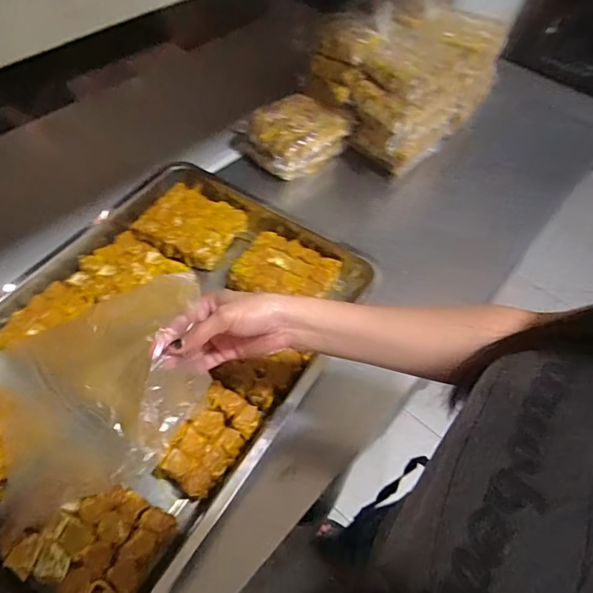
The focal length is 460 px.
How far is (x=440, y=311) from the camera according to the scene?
0.433 metres

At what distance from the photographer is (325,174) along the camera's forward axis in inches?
33.53

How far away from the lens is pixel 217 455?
1.601ft

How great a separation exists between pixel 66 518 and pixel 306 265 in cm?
42.9

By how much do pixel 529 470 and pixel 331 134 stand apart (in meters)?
0.695

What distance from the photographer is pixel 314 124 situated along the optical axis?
807 millimetres

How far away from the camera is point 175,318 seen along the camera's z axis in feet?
1.384

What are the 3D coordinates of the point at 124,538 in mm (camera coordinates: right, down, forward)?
(-168, 236, 422)

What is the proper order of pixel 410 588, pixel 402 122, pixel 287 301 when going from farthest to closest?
pixel 402 122 → pixel 287 301 → pixel 410 588

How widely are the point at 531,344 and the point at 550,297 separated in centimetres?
171.9

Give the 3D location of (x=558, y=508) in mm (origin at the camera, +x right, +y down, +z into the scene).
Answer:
(112, 92, 208)

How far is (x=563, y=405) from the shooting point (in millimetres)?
236

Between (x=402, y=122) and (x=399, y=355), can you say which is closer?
(x=399, y=355)

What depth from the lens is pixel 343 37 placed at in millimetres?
789

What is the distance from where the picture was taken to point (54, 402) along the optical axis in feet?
1.415

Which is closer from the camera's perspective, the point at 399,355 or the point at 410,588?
the point at 410,588

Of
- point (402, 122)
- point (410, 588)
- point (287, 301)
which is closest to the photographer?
point (410, 588)

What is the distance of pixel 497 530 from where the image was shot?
0.214 meters

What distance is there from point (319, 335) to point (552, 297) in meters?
1.701

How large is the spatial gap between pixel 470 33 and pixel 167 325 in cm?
76.8

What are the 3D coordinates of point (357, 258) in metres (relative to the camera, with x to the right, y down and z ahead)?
(0.083, -0.052, 0.679)

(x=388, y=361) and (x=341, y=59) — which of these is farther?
(x=341, y=59)

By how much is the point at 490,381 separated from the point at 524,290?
1742 millimetres
